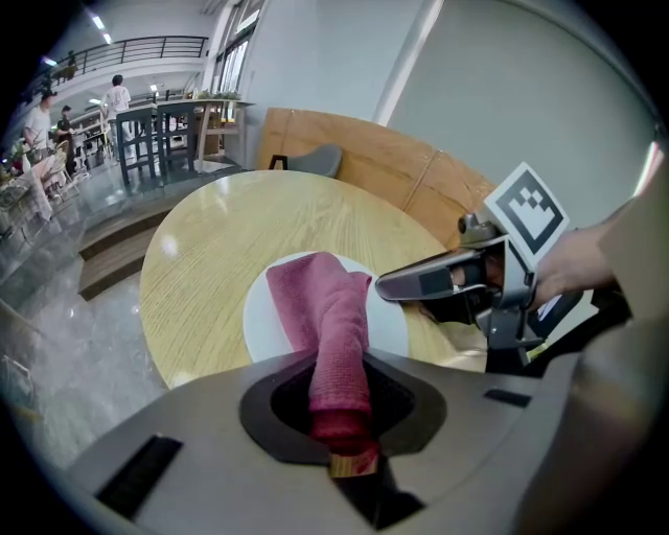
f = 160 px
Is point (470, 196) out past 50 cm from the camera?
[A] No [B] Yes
B
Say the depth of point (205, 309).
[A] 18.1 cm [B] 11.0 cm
B
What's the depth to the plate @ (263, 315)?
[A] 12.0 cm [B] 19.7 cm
A
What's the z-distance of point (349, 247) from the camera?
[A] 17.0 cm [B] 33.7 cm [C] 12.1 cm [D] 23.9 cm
D
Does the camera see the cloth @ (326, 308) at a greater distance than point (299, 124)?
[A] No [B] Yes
A
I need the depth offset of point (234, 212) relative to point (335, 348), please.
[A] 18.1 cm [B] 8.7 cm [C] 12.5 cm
C
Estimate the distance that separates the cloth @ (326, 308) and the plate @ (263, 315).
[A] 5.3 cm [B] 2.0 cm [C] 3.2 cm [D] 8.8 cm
A
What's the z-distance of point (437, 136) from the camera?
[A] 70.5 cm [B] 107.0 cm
A
